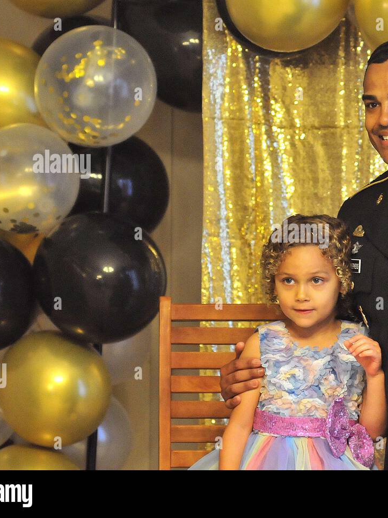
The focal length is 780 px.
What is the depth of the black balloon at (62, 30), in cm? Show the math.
Endpoints: (34, 51), (106, 19)
Physical size ≈ 26.4 cm
Size in pixels = √((106 − 34)² + (51 − 19)²) = 79 px
Depth = focal length × physical size / size in pixels = 780 × 26.4 / 79 = 260.7 cm
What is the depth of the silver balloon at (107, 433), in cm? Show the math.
Endpoints: (124, 408), (72, 460)
Physical size ≈ 25.1 cm
Size in pixels = √((124 − 72)² + (460 − 408)²) = 74 px
Depth = focal length × physical size / size in pixels = 780 × 25.1 / 74 = 264.6 cm
